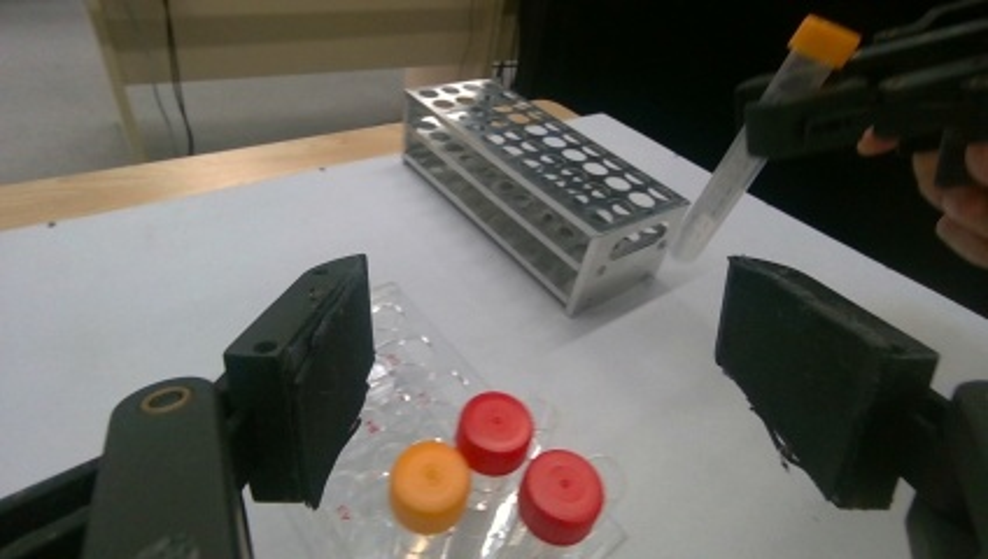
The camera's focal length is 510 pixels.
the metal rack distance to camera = 34.5cm.
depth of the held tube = 21.3cm.
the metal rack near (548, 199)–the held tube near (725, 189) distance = 14.6cm.
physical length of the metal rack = 26.2cm.
